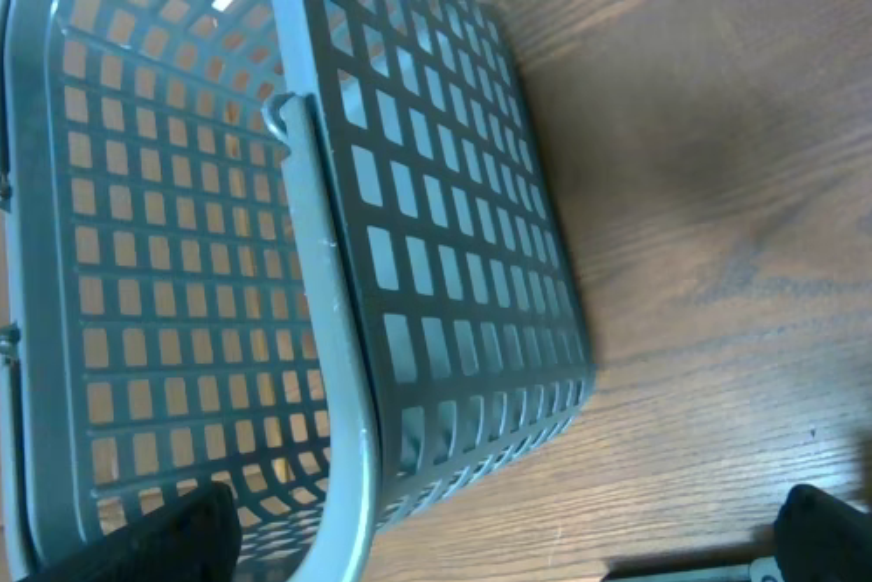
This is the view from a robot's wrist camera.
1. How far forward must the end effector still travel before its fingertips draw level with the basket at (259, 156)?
0.386 meters
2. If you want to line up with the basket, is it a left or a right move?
left
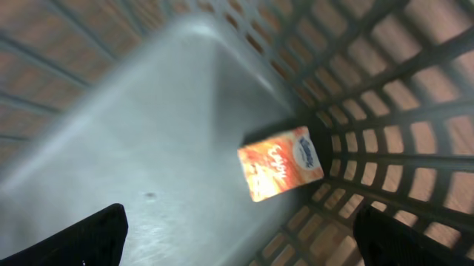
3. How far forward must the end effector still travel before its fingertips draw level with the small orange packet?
0.119 meters
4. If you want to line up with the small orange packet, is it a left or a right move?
right
